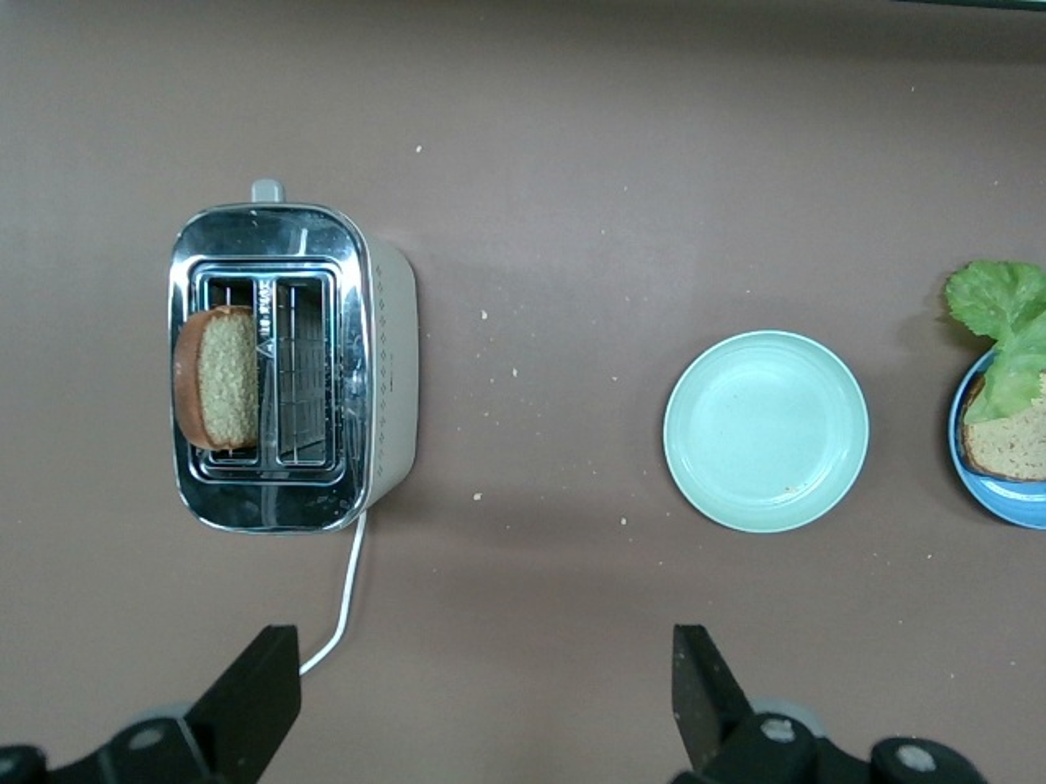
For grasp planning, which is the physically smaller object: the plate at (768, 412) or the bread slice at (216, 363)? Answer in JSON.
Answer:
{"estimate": "bread slice"}
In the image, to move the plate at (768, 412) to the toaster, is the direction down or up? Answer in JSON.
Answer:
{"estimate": "up"}
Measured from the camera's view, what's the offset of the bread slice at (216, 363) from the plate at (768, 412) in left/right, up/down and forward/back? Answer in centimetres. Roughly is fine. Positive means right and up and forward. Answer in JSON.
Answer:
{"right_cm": -46, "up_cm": 4, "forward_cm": -18}
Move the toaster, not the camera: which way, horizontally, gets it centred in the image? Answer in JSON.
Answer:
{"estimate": "right"}
